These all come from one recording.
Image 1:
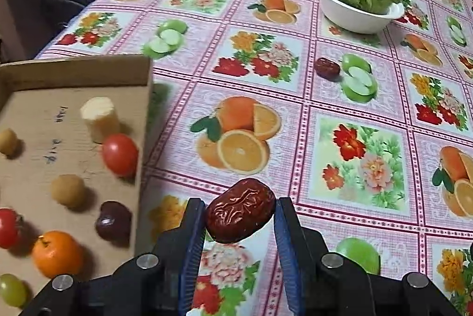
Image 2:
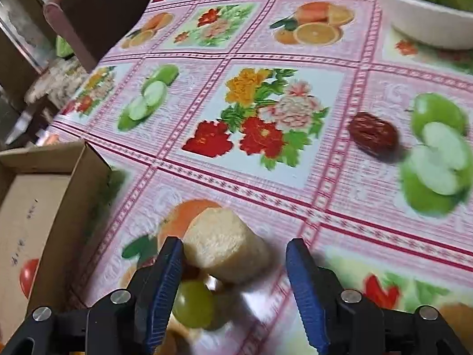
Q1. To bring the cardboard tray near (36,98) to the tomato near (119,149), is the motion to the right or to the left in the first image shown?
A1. Right.

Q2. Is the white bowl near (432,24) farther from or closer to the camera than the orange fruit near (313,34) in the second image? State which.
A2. Closer.

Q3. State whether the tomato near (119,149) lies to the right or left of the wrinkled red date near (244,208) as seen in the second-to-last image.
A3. Left.

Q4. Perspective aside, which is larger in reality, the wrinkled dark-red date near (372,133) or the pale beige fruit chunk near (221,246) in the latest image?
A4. The pale beige fruit chunk.

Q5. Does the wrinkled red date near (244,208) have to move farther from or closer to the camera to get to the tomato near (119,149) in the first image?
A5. Farther.

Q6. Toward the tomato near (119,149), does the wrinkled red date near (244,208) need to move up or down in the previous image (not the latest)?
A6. Up.

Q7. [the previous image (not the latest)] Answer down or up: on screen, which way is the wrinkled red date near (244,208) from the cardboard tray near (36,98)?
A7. Down.

